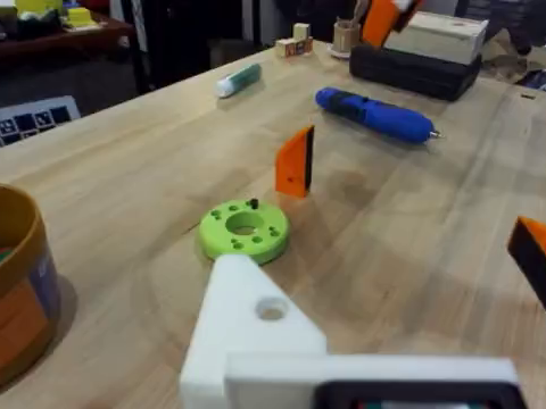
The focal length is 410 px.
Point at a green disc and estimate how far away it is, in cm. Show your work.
Position in the image: (243, 226)
Endpoints: (200, 224), (288, 235)
Size in the image = sqrt((288 - 200)^2 + (235 - 224)^2) = 89 px
Real size: about 8.8 cm
Depth = focal length * real size / size in the image = 410 * 8.8 / 89 = 40.5 cm
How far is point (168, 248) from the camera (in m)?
0.41
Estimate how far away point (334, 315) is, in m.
0.36
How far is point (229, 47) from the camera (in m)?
2.27
